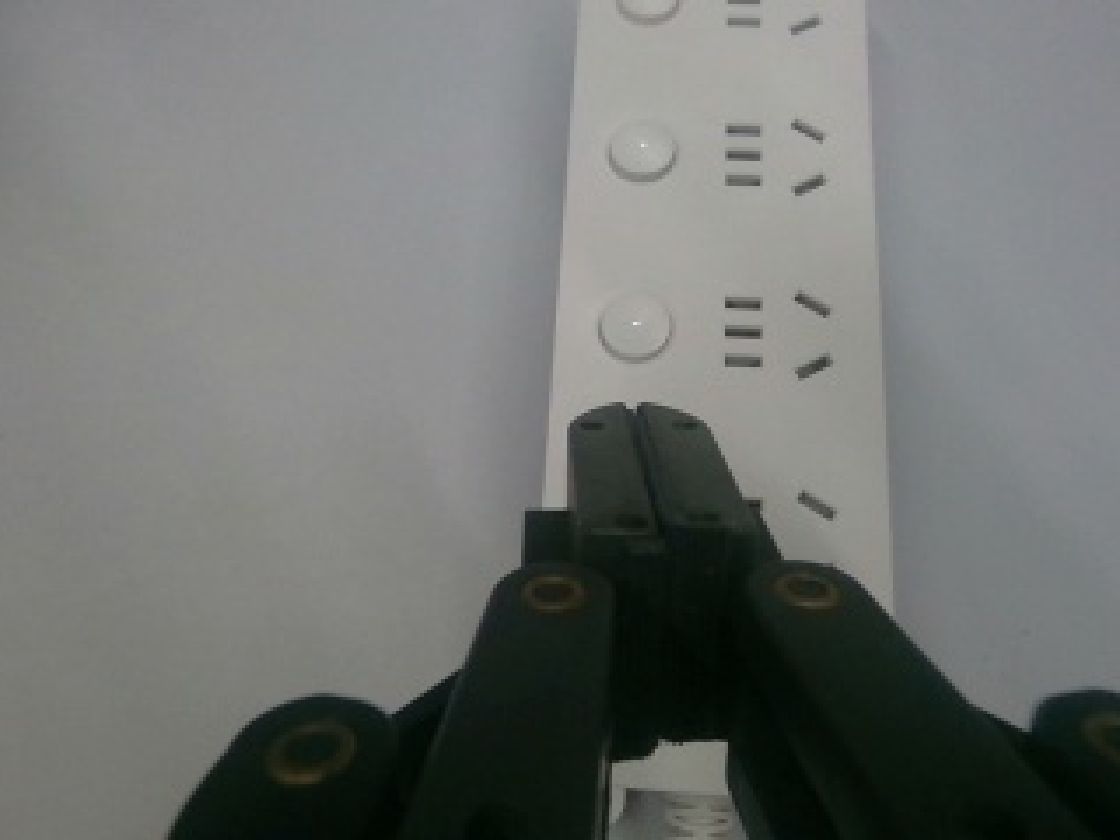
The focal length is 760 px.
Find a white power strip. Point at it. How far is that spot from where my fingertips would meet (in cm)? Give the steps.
Where the fingertips would meet: pixel (608, 478), depth ~ 11.2 cm
White power strip: pixel (715, 323), depth ~ 15.6 cm
Forward = object depth - fingertip depth = 15.6 - 11.2 = 4.4 cm
Right of the fingertips ~ 2.6 cm
Down from the fingertips ~ -2.8 cm
Distance = sqrt(forward**2 + right**2 + down**2) = sqrt(4.4**2 + 2.6**2 + (-2.8)**2) = 5.8 cm
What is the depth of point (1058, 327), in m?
0.185
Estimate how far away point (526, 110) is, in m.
0.210
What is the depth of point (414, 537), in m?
0.179
